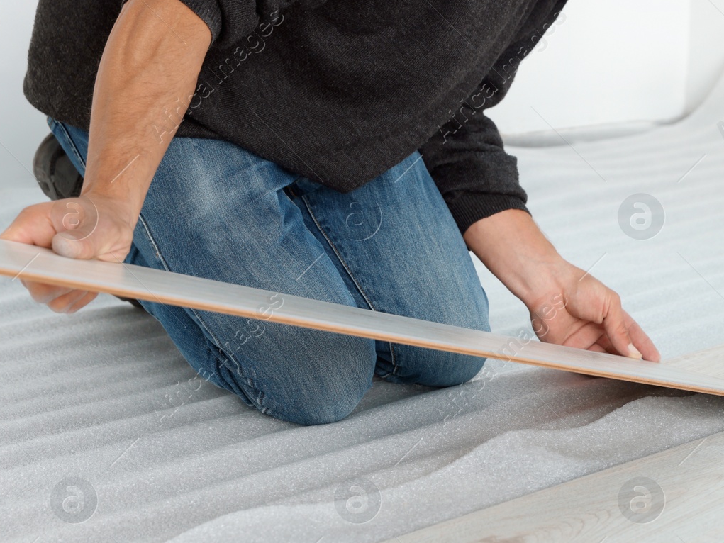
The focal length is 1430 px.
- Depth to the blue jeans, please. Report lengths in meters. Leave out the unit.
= 1.46
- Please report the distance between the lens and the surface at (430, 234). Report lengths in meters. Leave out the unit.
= 1.54
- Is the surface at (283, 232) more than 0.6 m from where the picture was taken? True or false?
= True.
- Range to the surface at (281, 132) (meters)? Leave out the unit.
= 1.44
